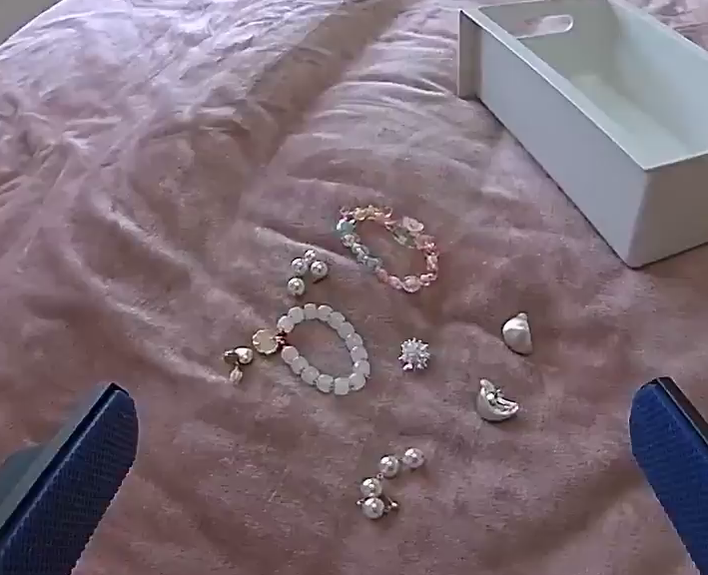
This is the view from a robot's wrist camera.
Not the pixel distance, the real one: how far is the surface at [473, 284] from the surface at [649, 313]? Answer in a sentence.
The vector from the surface at [473, 284] to the surface at [649, 313] has a length of 0.126 m.
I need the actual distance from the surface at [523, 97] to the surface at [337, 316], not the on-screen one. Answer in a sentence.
The real-world distance between the surface at [523, 97] and the surface at [337, 316] is approximately 0.259 m.
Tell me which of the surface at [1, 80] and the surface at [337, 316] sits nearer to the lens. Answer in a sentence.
Of the surface at [337, 316] and the surface at [1, 80], the one nearer the lens is the surface at [337, 316].
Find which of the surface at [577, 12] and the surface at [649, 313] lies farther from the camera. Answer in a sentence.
Looking at the surface at [577, 12] and the surface at [649, 313], the one further back is the surface at [577, 12].
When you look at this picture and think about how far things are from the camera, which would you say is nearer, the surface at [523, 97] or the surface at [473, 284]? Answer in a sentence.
Checking the surface at [523, 97] against the surface at [473, 284], the one with less depth is the surface at [473, 284].
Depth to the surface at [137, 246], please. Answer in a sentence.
The surface at [137, 246] appears at a camera distance of 0.442 m.
